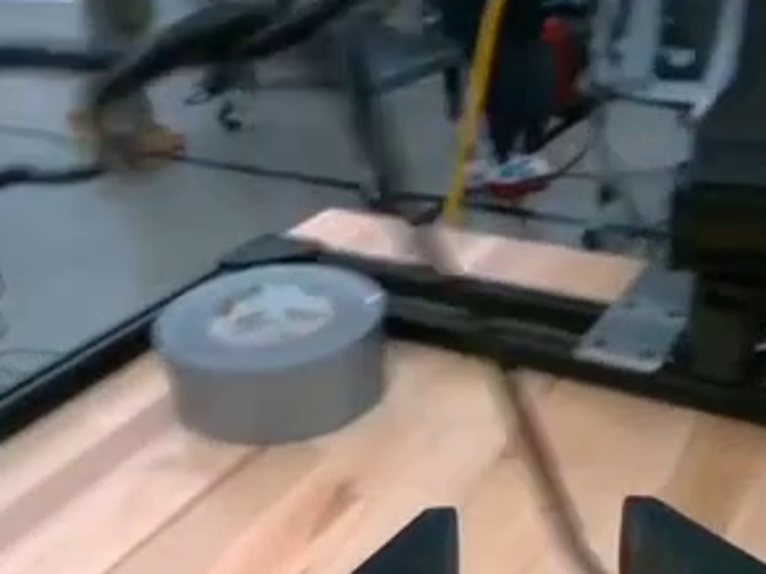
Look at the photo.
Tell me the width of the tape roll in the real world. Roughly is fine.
Roughly 5 inches.
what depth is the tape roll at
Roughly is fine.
Around 19 inches.
